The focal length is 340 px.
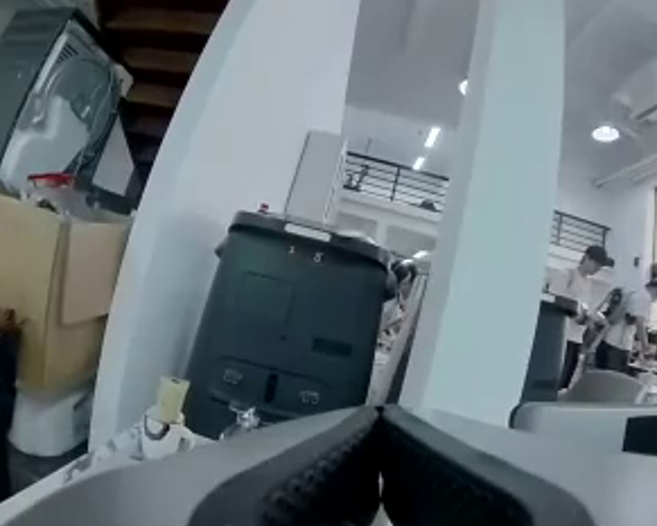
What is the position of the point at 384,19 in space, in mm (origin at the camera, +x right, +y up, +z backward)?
(682, 3266, -3883)

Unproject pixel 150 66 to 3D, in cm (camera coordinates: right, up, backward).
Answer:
(-124.8, 130.6, -201.8)

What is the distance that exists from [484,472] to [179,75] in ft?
8.530

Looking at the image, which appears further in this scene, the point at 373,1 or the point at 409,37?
the point at 409,37

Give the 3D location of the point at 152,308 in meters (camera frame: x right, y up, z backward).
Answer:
(-0.538, -0.141, -1.005)

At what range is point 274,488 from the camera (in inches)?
2.68

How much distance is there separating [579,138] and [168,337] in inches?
278.50

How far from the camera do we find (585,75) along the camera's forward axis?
12.562ft

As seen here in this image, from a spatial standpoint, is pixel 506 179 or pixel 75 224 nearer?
pixel 506 179

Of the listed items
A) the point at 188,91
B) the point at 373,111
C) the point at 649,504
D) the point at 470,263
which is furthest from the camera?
the point at 373,111

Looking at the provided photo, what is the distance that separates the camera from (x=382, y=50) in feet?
14.653

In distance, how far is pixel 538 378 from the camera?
1.056 metres

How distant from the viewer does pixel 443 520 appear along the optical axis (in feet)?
0.250

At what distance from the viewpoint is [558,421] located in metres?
0.128

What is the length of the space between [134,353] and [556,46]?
4.846ft

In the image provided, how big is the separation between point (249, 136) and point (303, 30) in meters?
0.732

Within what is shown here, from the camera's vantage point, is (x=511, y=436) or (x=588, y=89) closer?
(x=511, y=436)

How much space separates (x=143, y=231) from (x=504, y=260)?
3.138 ft

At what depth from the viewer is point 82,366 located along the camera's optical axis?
90.6 cm

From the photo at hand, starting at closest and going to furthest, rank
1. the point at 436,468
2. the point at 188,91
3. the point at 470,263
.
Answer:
1. the point at 436,468
2. the point at 470,263
3. the point at 188,91

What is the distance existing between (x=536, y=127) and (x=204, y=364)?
110.6 centimetres

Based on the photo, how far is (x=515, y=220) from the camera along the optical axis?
0.659 metres

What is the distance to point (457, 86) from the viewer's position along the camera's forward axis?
4921mm
